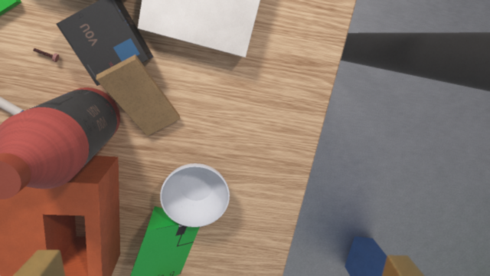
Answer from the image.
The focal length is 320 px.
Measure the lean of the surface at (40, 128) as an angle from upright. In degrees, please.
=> 32
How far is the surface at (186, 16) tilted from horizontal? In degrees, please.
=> 0
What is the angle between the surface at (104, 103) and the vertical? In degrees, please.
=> 0
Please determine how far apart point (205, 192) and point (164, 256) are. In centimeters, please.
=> 10.2
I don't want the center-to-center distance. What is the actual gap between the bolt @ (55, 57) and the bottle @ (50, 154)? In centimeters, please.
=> 3.5
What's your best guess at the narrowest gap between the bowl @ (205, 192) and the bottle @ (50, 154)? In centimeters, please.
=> 8.1
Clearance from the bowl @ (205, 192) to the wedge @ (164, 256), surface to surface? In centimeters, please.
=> 0.6
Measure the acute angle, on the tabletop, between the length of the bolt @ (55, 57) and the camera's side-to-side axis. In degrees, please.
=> 23
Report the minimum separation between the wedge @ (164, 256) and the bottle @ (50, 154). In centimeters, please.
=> 10.9
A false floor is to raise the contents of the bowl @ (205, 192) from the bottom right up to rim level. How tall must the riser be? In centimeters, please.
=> 3.1
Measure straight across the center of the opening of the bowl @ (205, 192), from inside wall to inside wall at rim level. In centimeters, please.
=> 8.3
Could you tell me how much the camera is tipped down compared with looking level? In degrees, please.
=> 71
